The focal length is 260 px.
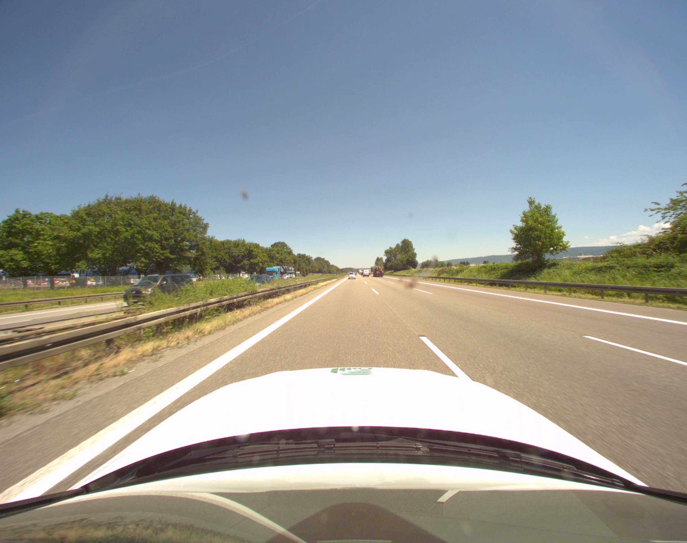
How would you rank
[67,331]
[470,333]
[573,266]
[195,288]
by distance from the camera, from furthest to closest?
[573,266], [195,288], [470,333], [67,331]

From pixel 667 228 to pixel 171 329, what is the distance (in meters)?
32.2

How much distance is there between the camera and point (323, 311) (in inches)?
399

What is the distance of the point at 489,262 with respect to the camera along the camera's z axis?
33512 mm

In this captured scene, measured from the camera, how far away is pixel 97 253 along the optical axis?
129 feet

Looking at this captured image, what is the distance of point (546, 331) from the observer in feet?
20.9

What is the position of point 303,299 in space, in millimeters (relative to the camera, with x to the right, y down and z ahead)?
(-2564, 1693, 14843)

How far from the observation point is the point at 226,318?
822 cm

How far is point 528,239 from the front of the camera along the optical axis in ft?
77.0

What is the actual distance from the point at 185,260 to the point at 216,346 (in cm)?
5469

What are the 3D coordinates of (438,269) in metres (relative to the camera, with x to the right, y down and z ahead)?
(18.97, -0.06, 53.96)

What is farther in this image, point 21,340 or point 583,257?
point 583,257

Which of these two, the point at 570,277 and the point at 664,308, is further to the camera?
the point at 570,277

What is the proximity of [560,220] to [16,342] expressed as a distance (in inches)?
1268

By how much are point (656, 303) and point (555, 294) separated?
4046mm

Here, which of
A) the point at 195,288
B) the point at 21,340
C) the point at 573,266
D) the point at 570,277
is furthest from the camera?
the point at 573,266

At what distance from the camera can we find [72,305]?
70.2 ft

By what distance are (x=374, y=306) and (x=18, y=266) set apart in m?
67.0

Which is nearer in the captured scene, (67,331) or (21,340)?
(21,340)

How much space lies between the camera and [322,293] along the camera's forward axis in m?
19.4

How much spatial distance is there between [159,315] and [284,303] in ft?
23.7

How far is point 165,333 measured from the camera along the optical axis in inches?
237

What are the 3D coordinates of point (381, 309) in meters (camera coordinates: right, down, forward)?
(1.35, 1.57, 10.34)
